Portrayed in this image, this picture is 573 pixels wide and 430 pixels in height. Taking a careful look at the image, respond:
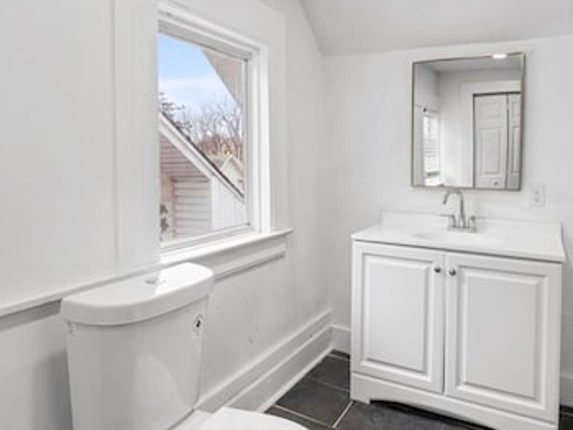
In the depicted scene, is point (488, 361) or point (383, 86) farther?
point (383, 86)

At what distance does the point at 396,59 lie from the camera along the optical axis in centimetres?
236

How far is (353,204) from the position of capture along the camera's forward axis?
2612 mm

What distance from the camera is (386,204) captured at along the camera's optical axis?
98.4 inches

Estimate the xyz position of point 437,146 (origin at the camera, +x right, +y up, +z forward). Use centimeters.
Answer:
(86, 39, 232)

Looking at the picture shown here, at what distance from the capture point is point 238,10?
72.6 inches

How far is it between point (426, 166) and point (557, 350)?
1.10 m

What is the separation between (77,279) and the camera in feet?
4.44

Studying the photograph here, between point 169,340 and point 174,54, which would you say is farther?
point 174,54

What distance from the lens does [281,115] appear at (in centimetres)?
221

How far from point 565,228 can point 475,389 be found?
35.2 inches

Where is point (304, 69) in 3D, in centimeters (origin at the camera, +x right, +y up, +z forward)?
(11, 84, 240)

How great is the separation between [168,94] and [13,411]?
1138mm

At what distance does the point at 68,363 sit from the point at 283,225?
1206 mm

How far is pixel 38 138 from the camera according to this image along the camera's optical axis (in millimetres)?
1222

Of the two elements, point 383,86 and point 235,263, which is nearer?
point 235,263

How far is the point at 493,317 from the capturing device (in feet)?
5.93

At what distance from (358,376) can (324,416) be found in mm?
246

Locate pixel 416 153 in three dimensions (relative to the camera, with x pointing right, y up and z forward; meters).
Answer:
(0.75, 0.36, 2.37)

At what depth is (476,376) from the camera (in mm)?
1875

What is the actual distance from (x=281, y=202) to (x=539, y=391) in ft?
4.66

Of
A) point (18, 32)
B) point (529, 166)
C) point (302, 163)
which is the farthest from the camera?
point (302, 163)

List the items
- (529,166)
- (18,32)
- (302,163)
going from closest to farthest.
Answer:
(18,32) → (529,166) → (302,163)
